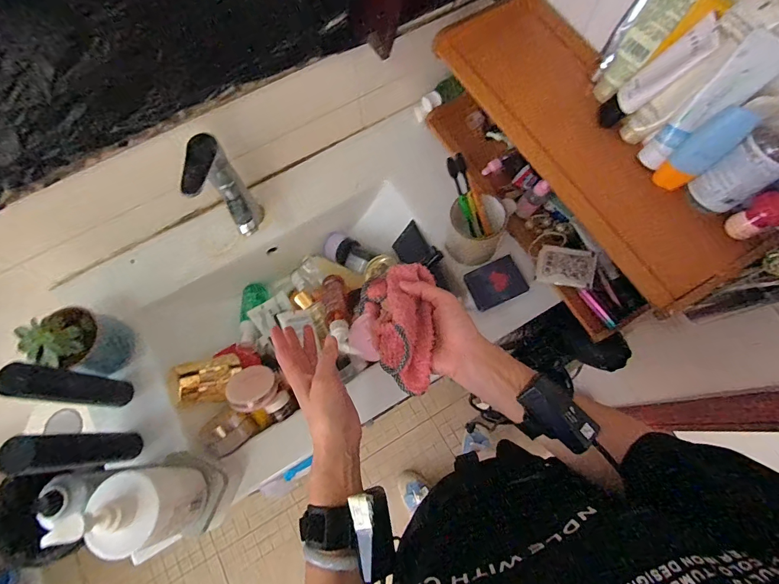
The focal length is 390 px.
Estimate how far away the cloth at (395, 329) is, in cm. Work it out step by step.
Edge pixels: (408, 264), (409, 394)
Actual size ≈ 14.7 cm
Size in pixels = √((409 − 408)² + (394 − 264)²) = 130 px
Distance = focal length × actual size / size in pixels = 390 × 14.7 / 130 = 44.1 cm
